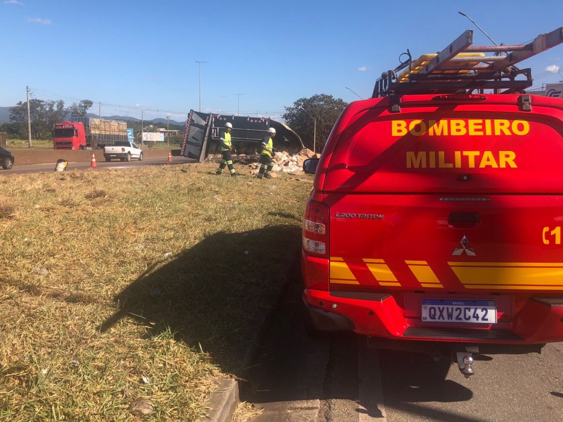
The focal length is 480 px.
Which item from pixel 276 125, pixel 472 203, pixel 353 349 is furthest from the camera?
pixel 276 125

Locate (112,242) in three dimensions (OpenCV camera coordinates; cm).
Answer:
(-204, 39, 589)

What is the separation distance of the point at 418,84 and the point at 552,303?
1.96 meters

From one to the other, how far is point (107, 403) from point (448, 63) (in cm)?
409

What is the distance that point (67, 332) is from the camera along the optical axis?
3.70 meters

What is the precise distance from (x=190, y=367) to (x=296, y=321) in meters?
1.75

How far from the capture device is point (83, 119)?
151 feet

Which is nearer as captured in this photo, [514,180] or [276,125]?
[514,180]

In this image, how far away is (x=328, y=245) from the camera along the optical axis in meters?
3.16

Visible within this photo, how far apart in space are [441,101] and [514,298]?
1.38 meters

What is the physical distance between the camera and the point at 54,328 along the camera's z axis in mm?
3715

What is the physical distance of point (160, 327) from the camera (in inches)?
157

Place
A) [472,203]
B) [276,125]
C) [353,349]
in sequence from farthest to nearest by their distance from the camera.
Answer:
[276,125]
[353,349]
[472,203]

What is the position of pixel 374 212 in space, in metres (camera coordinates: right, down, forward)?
(0.60, 0.01, 3.06)

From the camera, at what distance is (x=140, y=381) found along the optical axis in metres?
3.23

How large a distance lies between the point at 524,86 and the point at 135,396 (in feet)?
12.3

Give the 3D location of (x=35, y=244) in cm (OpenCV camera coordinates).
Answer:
(-273, 37, 543)

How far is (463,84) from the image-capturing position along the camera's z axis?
4194 mm

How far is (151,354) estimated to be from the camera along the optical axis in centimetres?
355

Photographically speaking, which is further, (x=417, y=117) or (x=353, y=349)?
(x=353, y=349)

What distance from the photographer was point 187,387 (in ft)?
10.6

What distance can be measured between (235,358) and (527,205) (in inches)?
92.9
